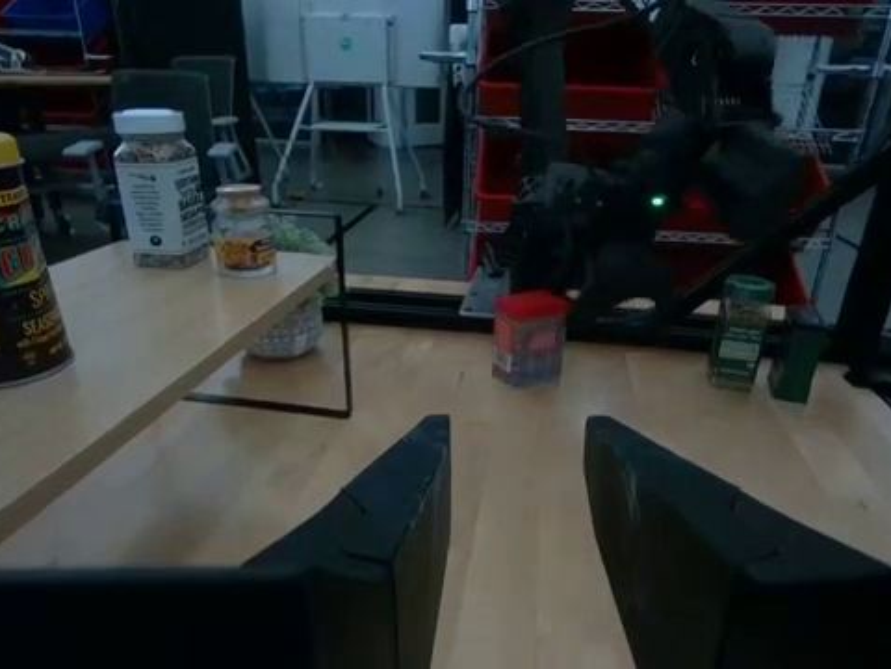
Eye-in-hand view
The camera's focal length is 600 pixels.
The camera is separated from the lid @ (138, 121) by 40.4 centimeters.
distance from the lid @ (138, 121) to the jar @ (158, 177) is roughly 3.8 centimeters
